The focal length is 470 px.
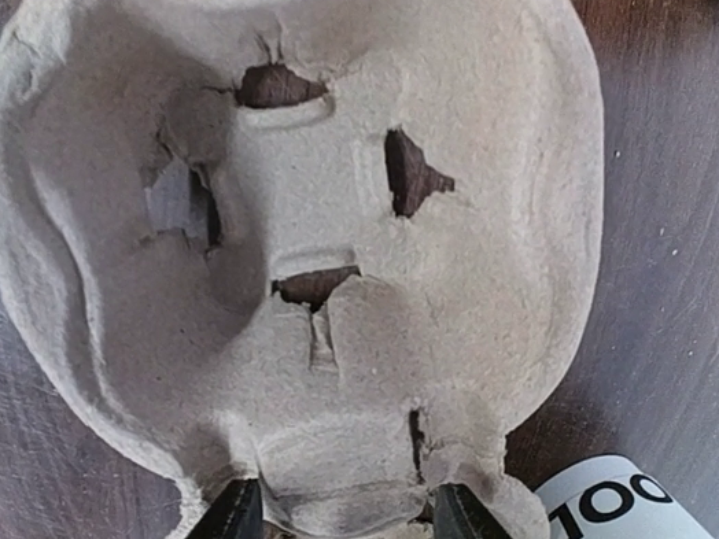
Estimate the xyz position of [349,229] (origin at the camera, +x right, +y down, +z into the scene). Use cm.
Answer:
(-0.2, -1.0, 11.1)

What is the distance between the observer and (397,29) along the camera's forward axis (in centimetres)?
7.7

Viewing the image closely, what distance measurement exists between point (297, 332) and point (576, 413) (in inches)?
4.09

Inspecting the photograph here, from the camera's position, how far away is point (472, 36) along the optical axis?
0.228 feet

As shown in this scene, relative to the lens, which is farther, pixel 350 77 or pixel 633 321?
pixel 633 321

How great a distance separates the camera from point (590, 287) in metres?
0.076

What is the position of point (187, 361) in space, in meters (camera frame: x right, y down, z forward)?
(-0.037, 0.020, 0.095)

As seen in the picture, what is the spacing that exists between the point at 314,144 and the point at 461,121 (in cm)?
3.5

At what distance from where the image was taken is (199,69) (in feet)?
0.275

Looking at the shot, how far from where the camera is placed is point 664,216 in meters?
0.123

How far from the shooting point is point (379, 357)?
0.311ft

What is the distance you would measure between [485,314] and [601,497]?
10.1 cm

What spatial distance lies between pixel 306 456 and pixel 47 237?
0.200 feet

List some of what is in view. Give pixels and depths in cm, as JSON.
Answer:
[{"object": "printed white cup", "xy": [644, 532], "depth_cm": 11.1}, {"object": "moulded cardboard cup carrier", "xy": [295, 224], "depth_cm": 11.0}]

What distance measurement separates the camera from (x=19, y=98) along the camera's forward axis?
0.054m

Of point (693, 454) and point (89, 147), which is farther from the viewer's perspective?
point (693, 454)

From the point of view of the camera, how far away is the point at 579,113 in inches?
2.58

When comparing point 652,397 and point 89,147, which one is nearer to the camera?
point 89,147
